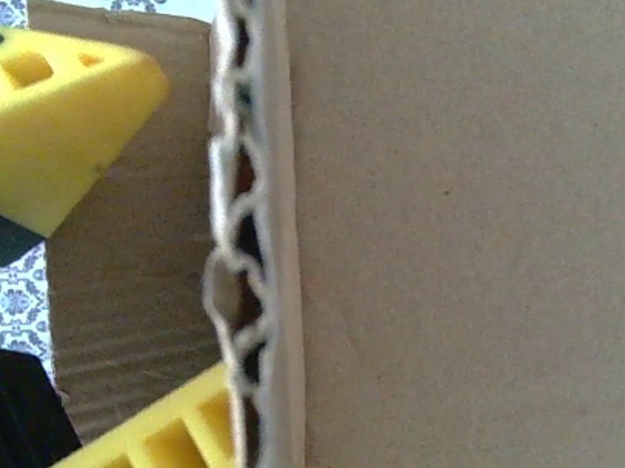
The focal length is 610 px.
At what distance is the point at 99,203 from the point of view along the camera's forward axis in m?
0.177

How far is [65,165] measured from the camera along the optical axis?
0.501ft

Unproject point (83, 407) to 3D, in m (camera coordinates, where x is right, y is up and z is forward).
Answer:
(-0.070, -0.053, 0.179)

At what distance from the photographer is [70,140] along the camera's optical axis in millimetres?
147

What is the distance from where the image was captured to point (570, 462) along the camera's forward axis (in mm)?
132

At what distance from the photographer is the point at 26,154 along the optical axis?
5.59 inches

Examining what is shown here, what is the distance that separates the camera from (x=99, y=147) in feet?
0.508

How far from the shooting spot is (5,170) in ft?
0.464

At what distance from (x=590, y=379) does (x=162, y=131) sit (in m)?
0.129

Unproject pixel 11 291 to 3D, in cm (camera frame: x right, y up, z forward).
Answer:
(-31.8, -6.1, 62.0)

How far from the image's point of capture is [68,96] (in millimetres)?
136

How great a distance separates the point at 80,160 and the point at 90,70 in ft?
0.090

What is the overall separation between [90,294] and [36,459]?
56mm

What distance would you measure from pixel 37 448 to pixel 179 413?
0.060 metres

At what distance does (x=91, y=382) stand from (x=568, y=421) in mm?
133

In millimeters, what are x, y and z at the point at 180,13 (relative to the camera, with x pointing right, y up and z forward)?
(-144, 240, 665)

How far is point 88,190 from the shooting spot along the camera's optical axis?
17.5 cm
